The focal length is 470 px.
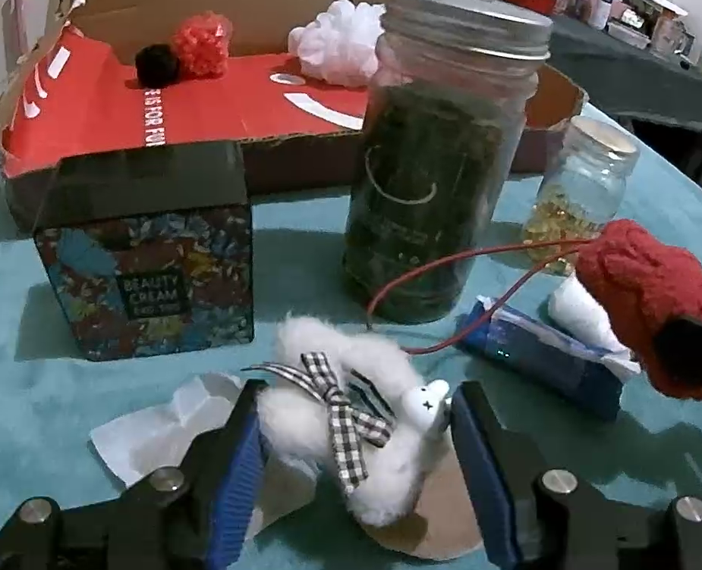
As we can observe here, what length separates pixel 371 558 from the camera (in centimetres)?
12.1

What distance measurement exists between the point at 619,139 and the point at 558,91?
0.116 m

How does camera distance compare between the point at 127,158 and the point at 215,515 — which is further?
the point at 127,158

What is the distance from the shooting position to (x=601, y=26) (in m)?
1.121

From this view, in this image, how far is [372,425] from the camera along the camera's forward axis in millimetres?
109

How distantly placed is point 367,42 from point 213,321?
0.961ft

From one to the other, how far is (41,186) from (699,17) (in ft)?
6.877

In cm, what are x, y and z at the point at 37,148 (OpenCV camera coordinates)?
(-17.6, -7.5, 20.9)

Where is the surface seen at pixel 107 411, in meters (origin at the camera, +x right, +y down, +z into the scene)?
(-0.085, 0.044, 0.142)

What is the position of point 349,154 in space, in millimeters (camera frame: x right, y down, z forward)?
(-1, -68, 237)

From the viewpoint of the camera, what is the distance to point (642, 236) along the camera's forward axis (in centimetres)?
13.8

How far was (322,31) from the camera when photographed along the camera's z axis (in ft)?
1.156

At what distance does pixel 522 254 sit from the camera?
0.243 meters

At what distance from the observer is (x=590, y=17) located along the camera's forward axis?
3.727 feet

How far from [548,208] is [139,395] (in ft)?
0.683

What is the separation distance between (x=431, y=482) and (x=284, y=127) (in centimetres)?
24.6

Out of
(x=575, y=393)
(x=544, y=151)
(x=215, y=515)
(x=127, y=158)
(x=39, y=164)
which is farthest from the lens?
(x=544, y=151)

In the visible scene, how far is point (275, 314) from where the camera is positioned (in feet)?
0.616

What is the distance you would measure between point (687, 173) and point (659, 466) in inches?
71.10

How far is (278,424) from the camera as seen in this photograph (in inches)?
4.09

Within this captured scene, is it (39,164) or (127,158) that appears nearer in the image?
(127,158)

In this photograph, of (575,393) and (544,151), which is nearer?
(575,393)

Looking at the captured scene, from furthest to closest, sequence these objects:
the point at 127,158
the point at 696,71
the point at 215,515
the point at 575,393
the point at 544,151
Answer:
the point at 696,71, the point at 544,151, the point at 575,393, the point at 127,158, the point at 215,515
